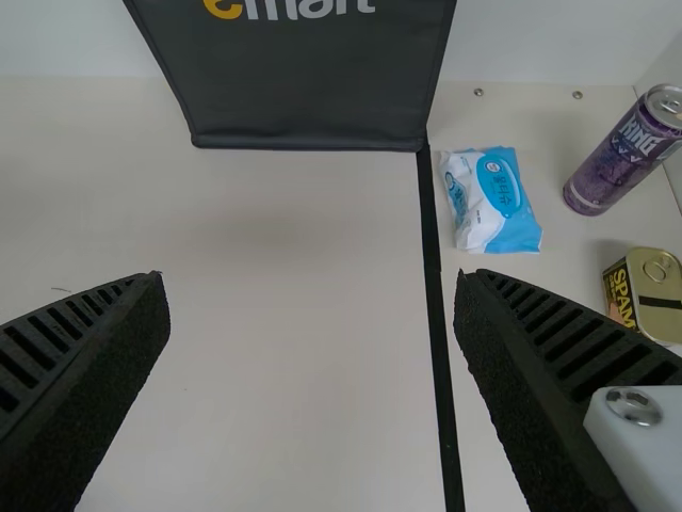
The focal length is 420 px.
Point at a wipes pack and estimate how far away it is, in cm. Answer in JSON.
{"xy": [492, 201], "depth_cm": 44.3}
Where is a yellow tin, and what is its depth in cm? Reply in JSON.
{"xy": [645, 290], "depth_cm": 41.6}
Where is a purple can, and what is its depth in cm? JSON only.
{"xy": [623, 155], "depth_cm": 41.2}
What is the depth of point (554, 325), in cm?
8.6
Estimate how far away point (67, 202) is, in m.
0.500
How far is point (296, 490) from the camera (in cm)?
37.7
